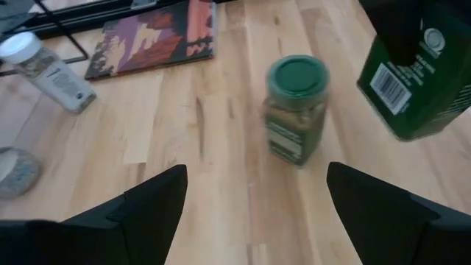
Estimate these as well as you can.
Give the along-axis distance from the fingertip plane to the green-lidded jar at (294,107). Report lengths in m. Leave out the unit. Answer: 0.079
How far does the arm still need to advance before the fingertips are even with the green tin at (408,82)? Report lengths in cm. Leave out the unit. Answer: 3.2
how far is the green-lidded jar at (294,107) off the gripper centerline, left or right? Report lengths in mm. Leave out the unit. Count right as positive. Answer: 32
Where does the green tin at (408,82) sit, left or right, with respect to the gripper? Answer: right
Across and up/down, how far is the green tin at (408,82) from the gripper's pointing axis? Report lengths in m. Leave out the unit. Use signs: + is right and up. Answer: 0.082, 0.039
